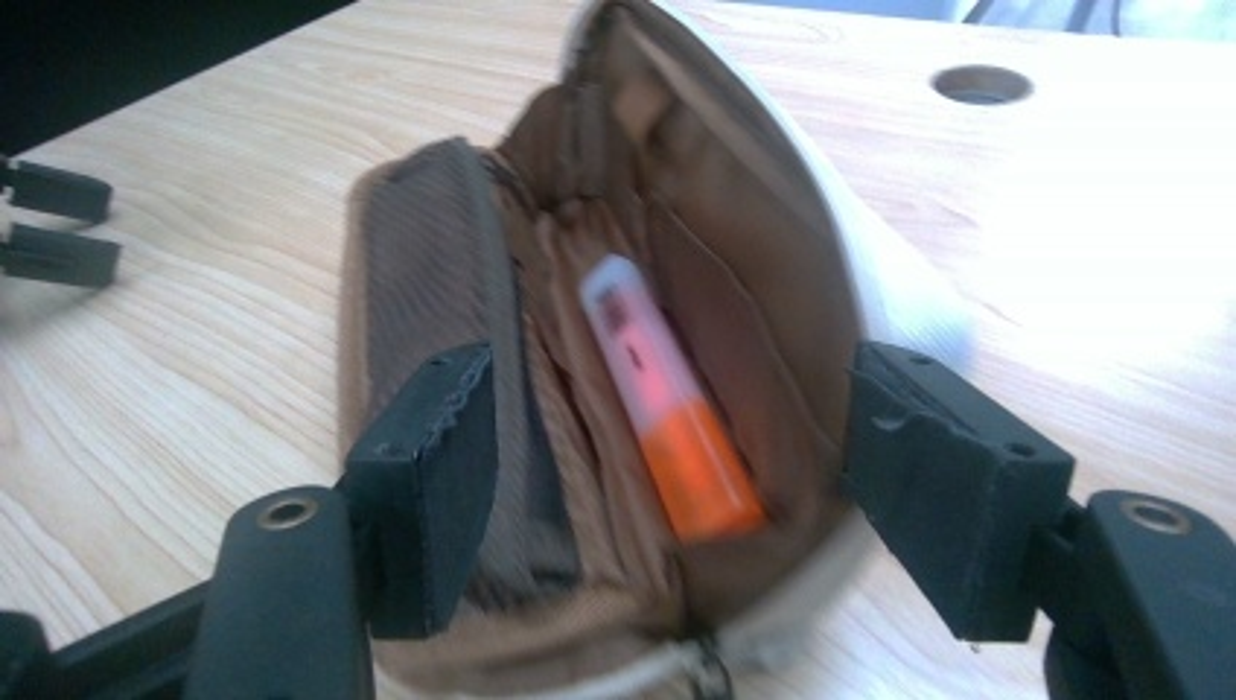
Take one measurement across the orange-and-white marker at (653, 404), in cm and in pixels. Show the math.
True span ~ 2.4 cm
Edges: (628, 416), (697, 385)
Span in the image = sqrt((697 - 628)**2 + (416 - 385)**2) = 76 px
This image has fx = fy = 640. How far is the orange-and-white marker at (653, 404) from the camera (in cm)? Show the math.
Distance from the camera = focal length * true span / span in the image = 640 * 2.4 / 76 = 20.2 cm
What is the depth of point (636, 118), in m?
0.22
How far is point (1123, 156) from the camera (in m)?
0.29
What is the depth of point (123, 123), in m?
0.47
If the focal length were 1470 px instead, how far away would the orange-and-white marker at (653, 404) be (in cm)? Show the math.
Distance from the camera = focal length * true span / span in the image = 1470 * 2.4 / 76 = 46.4 cm
